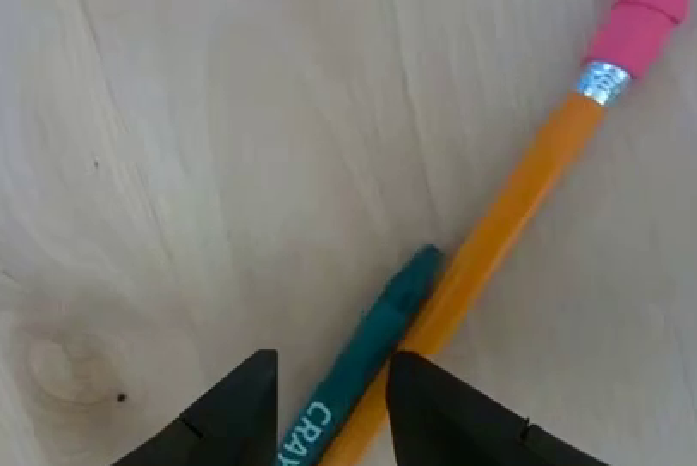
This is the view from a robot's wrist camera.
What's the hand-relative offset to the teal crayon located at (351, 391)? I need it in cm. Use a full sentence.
The gripper-frame move from the fingertips to the teal crayon located at (351, 391) is 0.3 centimeters to the right, 0.3 centimeters down and 0.1 centimeters forward.
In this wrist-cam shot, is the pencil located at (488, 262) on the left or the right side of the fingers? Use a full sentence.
The side of the gripper that the pencil located at (488, 262) is on is the right.
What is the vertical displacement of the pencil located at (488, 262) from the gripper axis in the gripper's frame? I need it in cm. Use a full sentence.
The TCP, moving up or down in the tool frame to center on the pencil located at (488, 262), needs to go 2.3 centimeters up.
